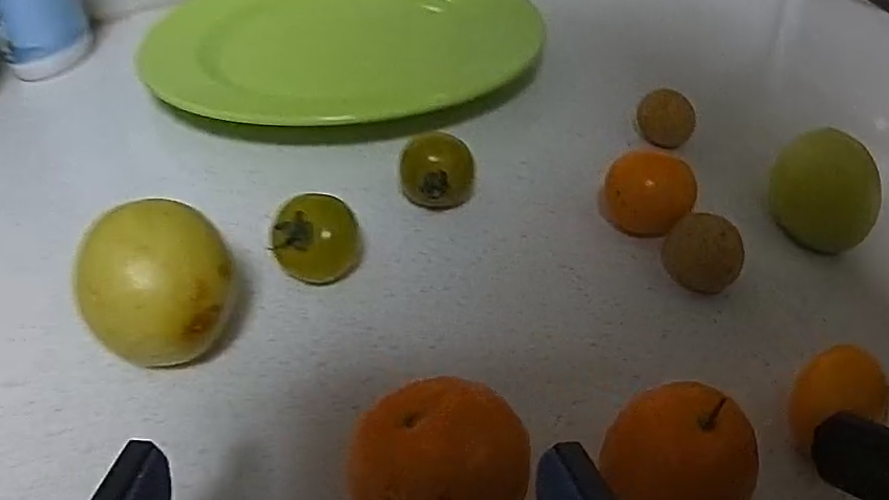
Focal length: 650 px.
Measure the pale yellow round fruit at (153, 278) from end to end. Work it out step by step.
Physical size: about 4.8 cm
Endpoints: (153, 199), (153, 366)
Size in pixels = 366 - 199 = 167 px
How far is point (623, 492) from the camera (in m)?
0.14
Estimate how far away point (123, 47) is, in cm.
38.0
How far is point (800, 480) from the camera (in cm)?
14.8
